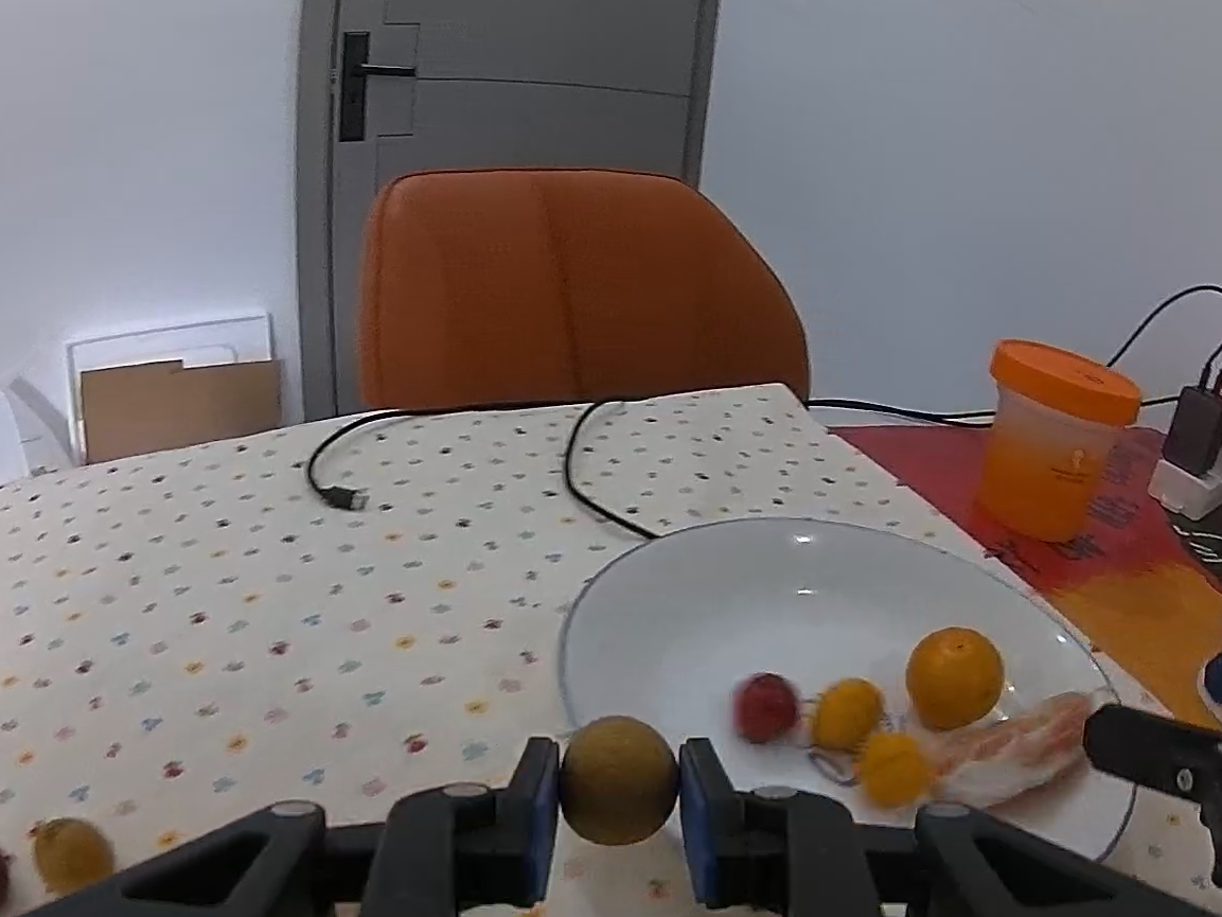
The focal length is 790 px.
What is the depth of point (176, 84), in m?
1.153
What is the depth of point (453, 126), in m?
1.419
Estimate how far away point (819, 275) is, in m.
1.345
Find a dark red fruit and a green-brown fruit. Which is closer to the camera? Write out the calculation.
Dark red fruit: at (764, 706), depth ≈ 26.9 cm
Green-brown fruit: at (617, 773), depth ≈ 14.0 cm
Depths: 14.0 < 26.9
Answer: green-brown fruit
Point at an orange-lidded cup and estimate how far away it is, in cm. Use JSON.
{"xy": [1064, 409], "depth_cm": 39.9}
